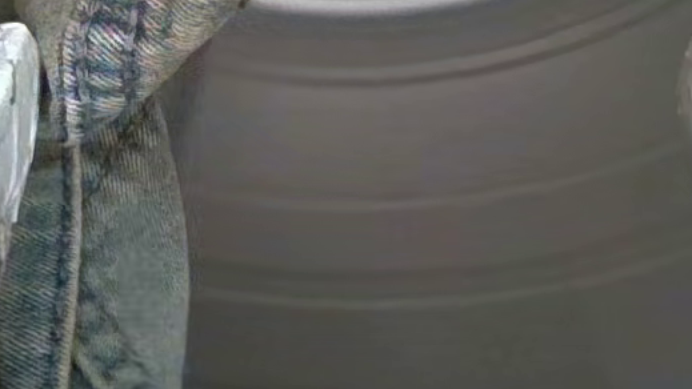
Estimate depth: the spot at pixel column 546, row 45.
0.558 m.
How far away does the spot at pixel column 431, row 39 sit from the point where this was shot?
0.572 m.
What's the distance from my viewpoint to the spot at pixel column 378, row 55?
0.573 m.
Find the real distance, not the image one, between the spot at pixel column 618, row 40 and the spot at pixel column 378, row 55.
0.149 m.
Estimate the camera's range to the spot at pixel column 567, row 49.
0.554 m.
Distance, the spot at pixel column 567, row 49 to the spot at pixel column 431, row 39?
0.086 m.
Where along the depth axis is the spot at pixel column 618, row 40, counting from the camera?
0.542 m.
